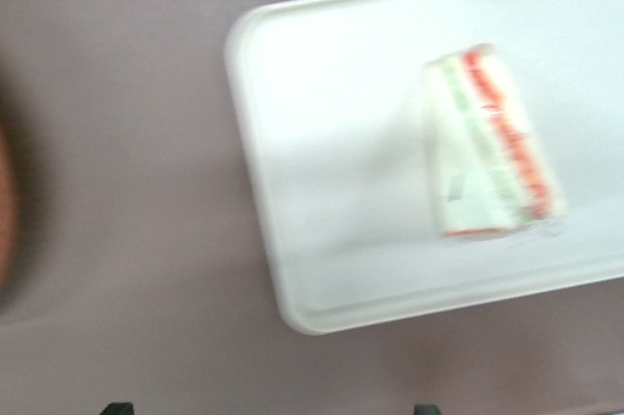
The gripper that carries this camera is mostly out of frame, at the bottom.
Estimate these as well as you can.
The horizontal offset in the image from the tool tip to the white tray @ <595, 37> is 23 cm to the right.
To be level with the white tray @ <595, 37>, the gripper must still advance 22 cm.
